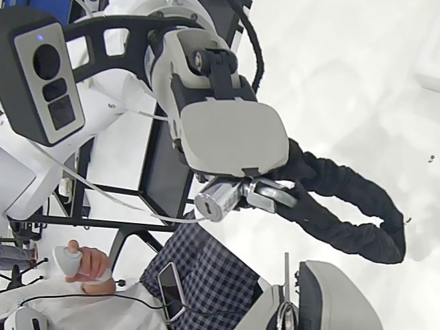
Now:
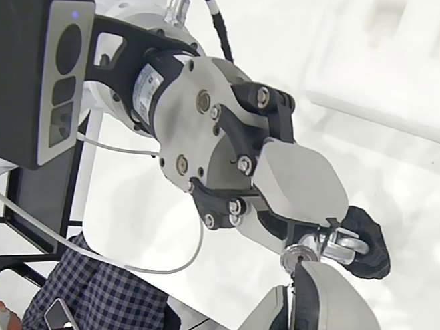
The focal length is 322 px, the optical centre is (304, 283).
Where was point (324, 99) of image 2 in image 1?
[435, 84]
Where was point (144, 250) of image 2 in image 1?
[243, 229]
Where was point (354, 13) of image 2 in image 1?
out of view
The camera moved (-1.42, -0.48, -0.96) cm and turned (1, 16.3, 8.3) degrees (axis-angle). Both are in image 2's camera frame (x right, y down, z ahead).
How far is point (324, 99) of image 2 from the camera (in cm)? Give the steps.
In image 1: (435, 84)
Lens distortion: too large to triangulate
Depth by eye ≈ 41.2 cm
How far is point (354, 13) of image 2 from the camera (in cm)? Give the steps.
In image 1: out of view, so can't triangulate
Depth by eye ≈ 37.7 cm
